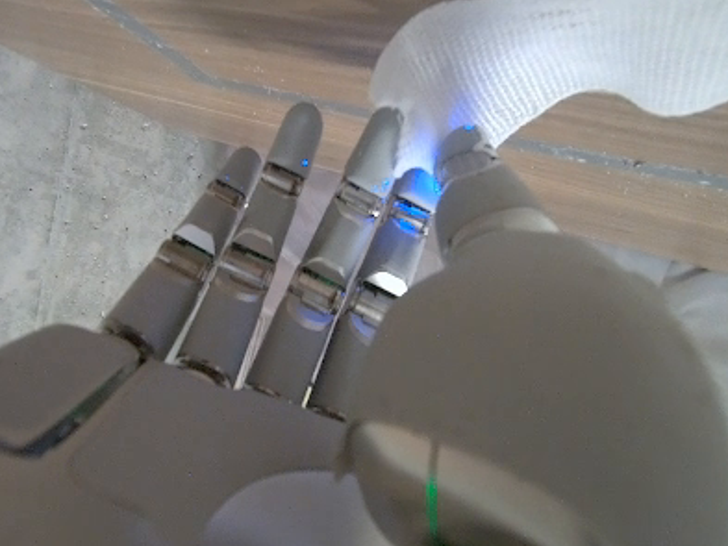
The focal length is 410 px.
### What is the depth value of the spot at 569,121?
Close to 17 cm.

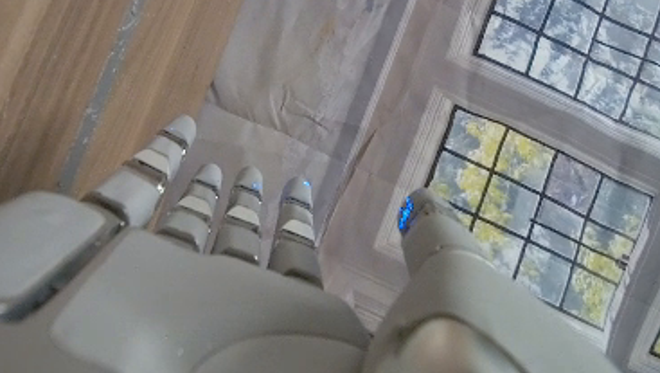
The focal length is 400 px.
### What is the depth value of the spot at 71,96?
Close to 19 cm.

